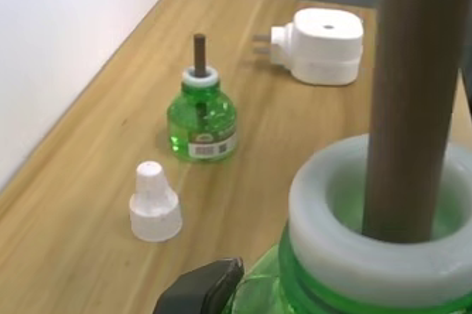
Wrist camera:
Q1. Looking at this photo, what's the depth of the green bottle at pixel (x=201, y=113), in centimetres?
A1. approx. 30.8 cm

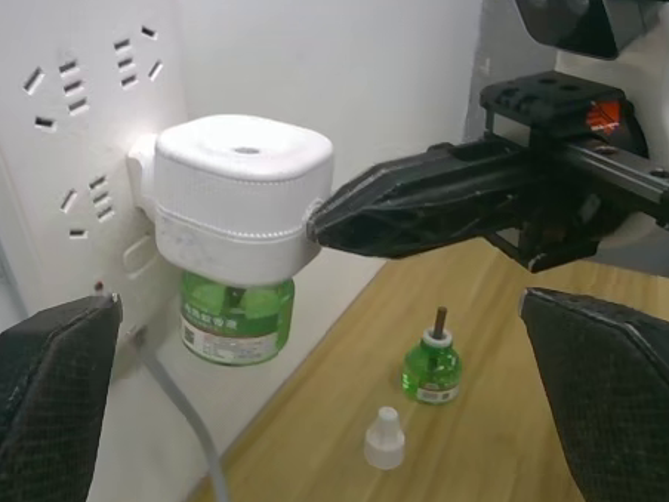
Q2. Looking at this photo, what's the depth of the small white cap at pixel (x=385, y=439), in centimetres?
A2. approx. 40.1 cm

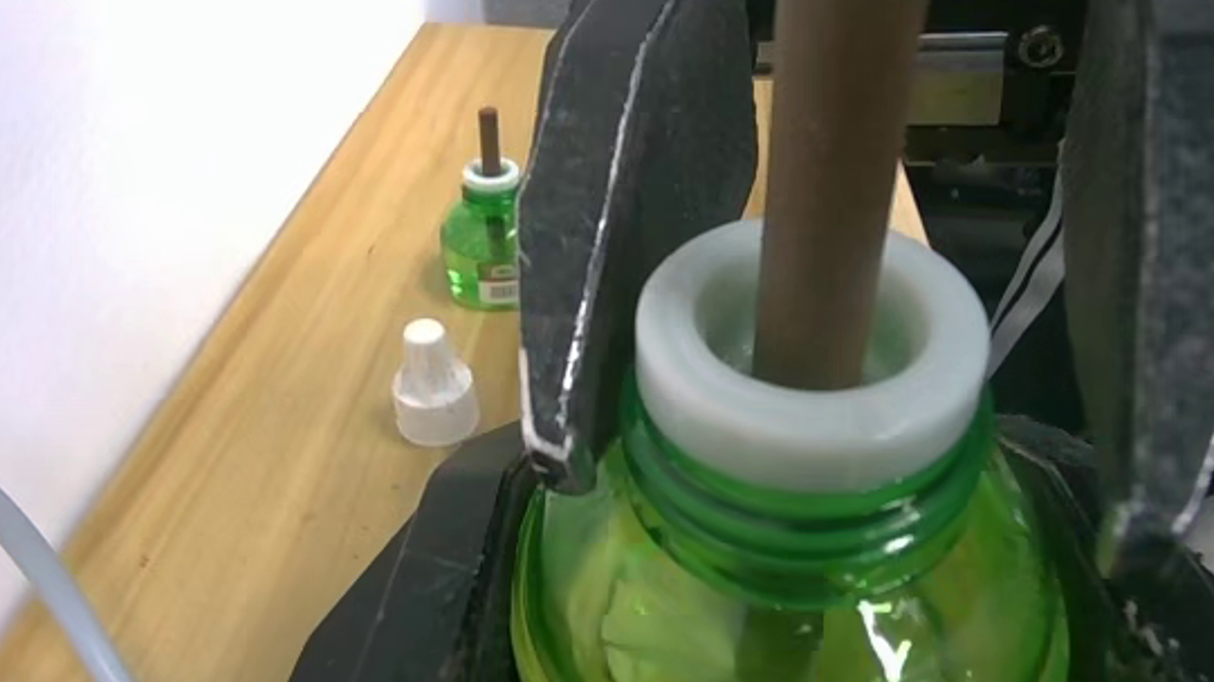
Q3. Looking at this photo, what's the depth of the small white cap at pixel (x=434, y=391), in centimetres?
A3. approx. 26.4 cm

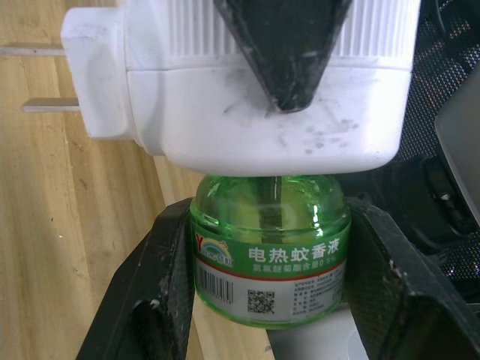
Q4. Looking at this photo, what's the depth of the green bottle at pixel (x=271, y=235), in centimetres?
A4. approx. 6.2 cm

